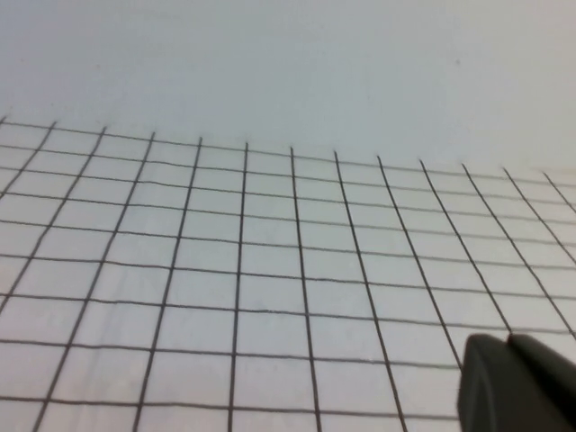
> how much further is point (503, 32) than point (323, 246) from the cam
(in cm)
About 8.1 cm.
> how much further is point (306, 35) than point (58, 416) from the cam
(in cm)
About 23.5 cm.
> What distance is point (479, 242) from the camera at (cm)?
50.8 cm, roughly.
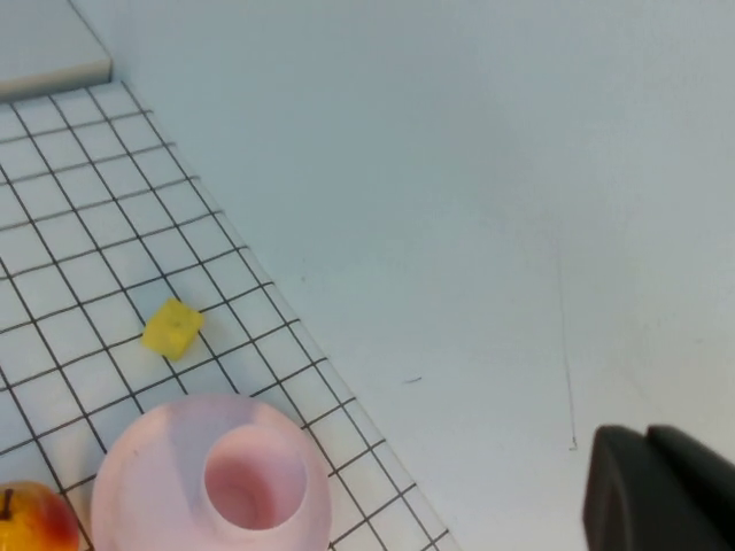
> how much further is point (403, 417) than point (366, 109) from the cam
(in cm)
About 11.0 cm.
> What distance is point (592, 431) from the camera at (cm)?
47.2 cm, roughly.
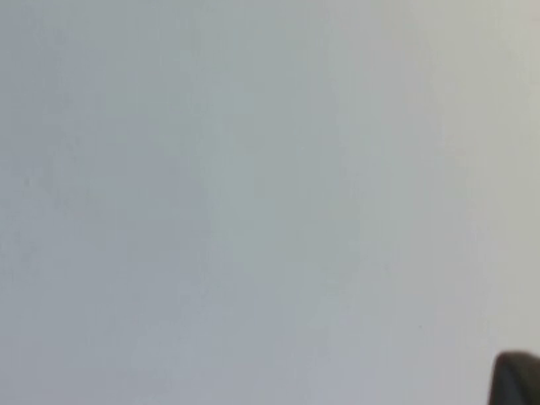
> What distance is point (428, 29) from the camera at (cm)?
58.2 cm, roughly.
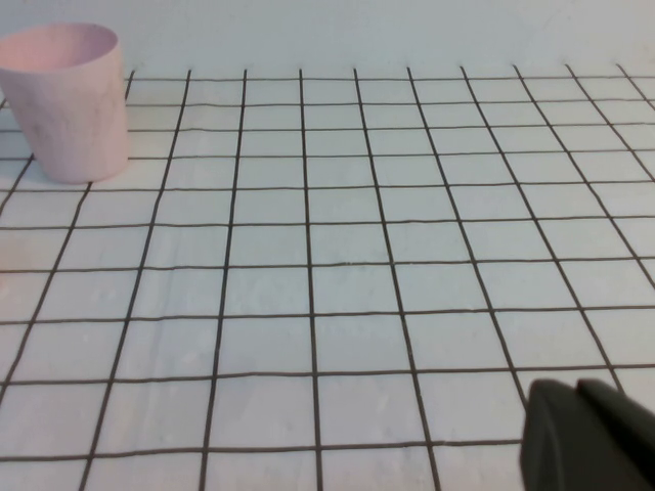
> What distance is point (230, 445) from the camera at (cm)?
28.9 cm, roughly.
